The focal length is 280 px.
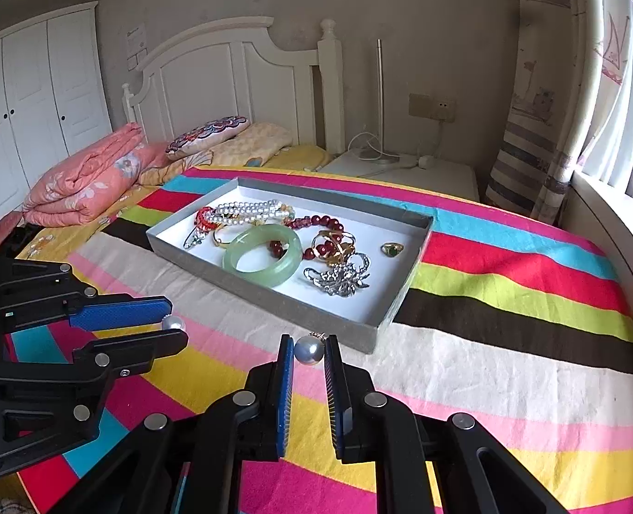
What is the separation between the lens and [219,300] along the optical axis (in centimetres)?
25.4

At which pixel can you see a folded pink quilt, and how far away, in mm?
[88, 178], 855 mm

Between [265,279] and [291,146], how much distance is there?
1.09 meters

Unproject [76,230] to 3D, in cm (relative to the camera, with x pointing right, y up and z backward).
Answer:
(-96.3, 12.6, -84.2)

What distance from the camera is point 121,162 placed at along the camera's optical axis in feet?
3.30

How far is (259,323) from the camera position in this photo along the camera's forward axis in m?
0.23

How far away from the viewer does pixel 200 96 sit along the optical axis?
49.50 inches

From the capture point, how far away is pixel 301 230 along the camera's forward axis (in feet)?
1.11

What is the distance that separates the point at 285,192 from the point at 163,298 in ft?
0.89

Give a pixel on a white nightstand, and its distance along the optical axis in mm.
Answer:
(402,174), 875 mm

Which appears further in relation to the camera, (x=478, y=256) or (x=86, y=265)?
(x=86, y=265)

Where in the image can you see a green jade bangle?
(263, 257)

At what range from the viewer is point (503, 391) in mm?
159

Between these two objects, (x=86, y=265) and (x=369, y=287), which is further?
(x=86, y=265)

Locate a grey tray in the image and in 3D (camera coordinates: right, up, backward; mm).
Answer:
[300,314], at (-12, -43, -212)

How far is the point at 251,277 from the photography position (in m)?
0.24

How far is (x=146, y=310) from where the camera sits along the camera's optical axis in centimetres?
13.8

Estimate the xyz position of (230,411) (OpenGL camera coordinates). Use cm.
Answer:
(-2.4, -4.4, -7.0)

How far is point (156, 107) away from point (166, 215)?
1.54 m

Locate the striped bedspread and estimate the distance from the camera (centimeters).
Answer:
[489,386], 16.5 centimeters

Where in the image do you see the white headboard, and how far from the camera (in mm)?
(222, 81), 1164 mm

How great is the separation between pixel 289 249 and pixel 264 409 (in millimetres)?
194

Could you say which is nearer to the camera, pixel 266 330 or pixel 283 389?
pixel 283 389
